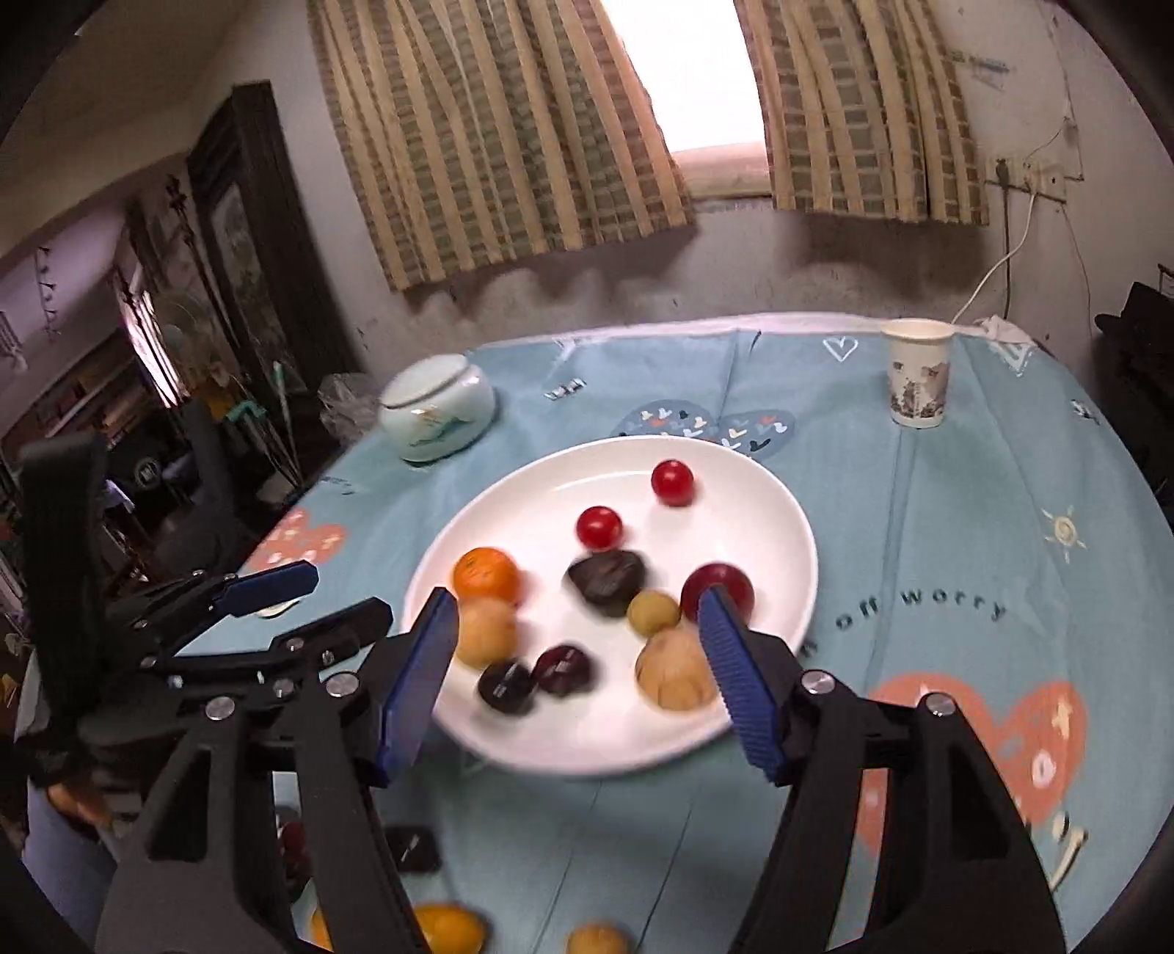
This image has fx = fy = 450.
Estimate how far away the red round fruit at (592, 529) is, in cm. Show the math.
Physical size ≈ 3.1 cm
Opposite edges: (575, 529), (622, 529)
Apparent size = 622 - 575 = 47 px
Distance from the camera = focal length · physical size / apparent size = 450 · 3.1 / 47 = 29.7 cm
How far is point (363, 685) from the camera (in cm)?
6.9
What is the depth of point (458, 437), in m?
0.465
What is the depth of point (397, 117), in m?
0.807
